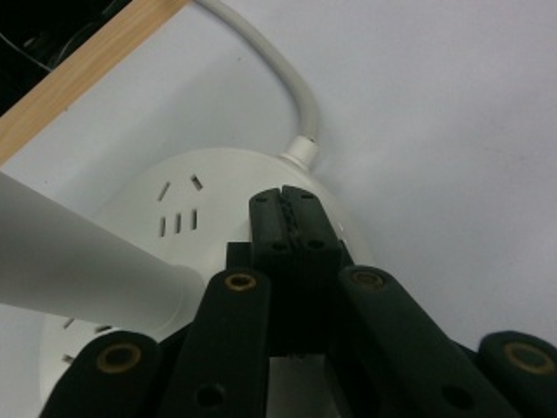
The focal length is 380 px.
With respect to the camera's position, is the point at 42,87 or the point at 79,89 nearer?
the point at 79,89

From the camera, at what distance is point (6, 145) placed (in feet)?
0.945

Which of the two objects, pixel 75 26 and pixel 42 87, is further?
pixel 75 26

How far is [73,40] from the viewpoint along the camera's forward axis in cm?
150.2

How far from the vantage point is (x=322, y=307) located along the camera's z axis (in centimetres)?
8.1

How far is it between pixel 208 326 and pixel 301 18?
6.95 inches

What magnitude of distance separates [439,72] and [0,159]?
1.025ft

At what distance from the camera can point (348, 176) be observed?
0.148 m

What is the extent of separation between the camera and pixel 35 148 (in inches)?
9.31

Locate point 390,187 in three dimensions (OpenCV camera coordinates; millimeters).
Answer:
(40, -8, 141)

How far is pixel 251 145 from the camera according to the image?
0.171 meters

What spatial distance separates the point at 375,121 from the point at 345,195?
0.111 feet

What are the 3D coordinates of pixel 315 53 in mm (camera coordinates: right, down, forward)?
(17, -73, 179)

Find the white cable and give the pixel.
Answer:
[277, 67]

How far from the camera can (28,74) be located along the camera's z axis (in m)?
1.418

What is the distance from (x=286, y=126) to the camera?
16.8 cm

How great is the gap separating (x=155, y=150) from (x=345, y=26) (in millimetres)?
110
